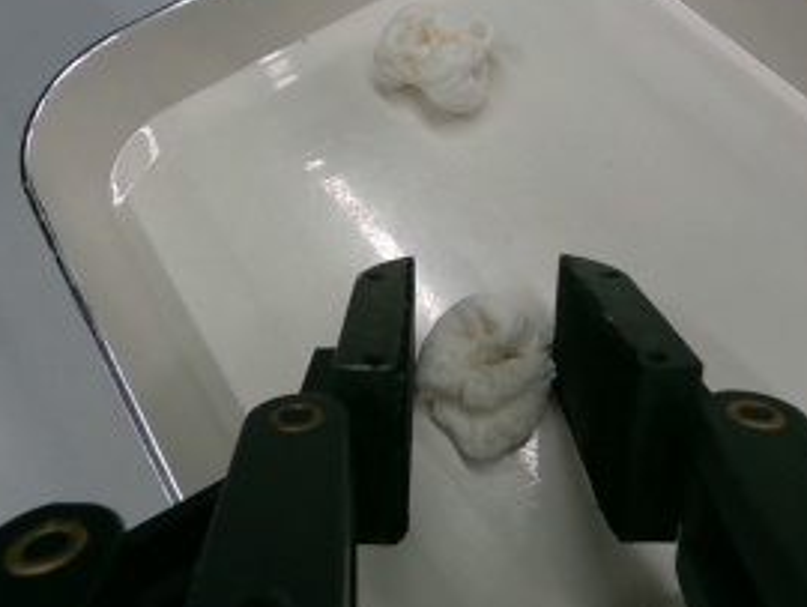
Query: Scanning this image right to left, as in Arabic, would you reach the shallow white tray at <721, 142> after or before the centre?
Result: before
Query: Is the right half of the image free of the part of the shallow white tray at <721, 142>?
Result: no
